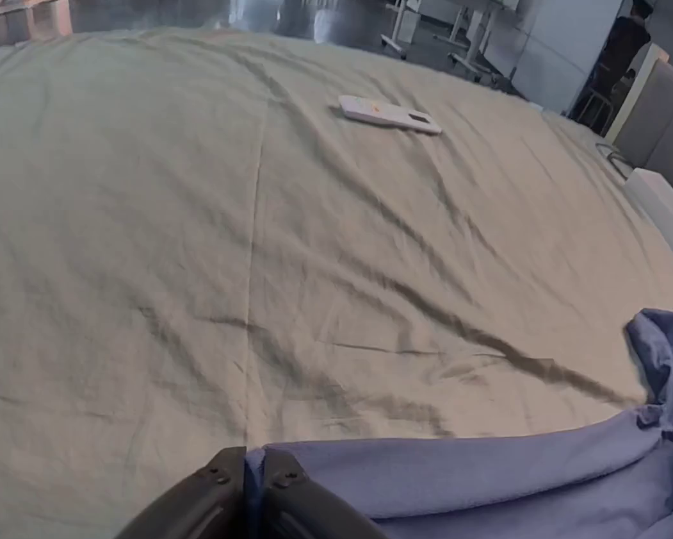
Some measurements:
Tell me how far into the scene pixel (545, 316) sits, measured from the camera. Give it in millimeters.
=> 321
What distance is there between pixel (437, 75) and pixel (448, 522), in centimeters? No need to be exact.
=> 87
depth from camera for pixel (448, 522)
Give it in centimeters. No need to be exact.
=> 18
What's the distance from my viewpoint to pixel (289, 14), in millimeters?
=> 3189
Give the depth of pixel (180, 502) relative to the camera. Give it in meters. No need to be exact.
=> 0.07
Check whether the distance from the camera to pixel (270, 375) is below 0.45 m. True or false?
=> true
